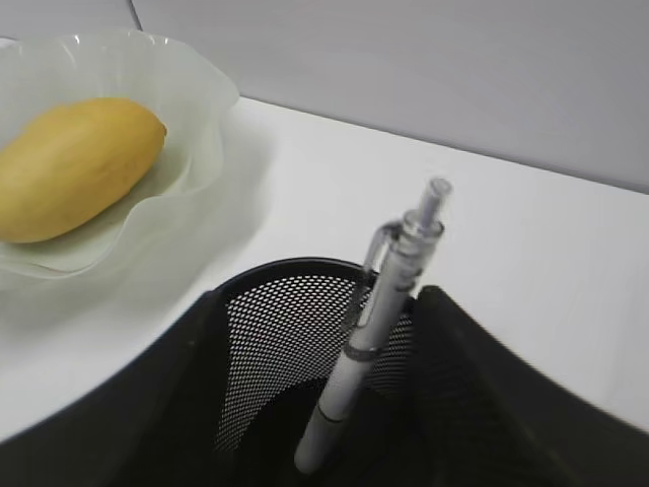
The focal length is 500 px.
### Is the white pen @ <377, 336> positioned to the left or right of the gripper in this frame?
right

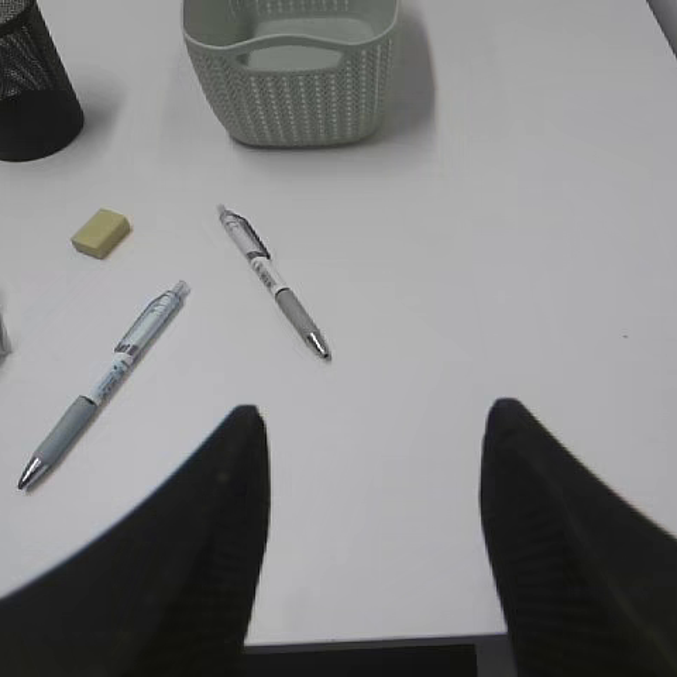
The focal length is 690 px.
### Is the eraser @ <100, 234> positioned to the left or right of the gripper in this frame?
left

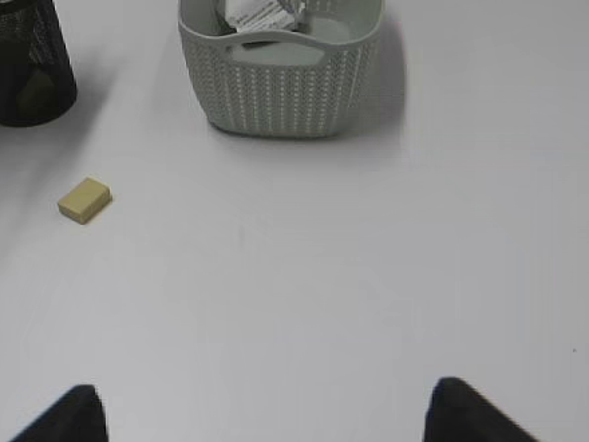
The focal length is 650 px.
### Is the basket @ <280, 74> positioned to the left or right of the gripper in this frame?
right

